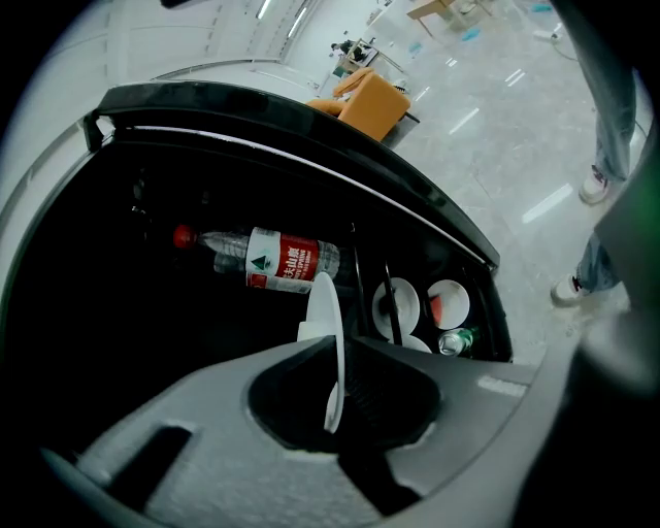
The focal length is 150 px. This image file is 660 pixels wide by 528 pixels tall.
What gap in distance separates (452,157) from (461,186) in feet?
0.719

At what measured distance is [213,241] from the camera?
160 millimetres

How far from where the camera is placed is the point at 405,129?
0.990 m

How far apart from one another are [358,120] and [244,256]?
4.400 ft

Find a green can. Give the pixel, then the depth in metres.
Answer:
(454,339), 0.285 metres

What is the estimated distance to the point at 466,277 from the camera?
1.320 feet

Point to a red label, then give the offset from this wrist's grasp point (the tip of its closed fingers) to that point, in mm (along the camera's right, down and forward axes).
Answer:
(299,256), offset (-49, -62, 88)

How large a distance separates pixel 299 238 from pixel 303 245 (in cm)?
1.3

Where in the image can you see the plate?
(326, 305)

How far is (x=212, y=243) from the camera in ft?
0.525

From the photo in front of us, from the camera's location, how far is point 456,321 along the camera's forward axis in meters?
0.372

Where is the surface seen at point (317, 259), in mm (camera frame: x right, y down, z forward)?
(-20, -5, 209)

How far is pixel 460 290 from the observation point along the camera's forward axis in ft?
1.267

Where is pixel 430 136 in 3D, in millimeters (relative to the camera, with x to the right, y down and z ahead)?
(679, -870, 786)

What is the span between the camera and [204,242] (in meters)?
0.160

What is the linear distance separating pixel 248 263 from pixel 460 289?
53.7cm

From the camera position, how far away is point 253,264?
17.9 centimetres
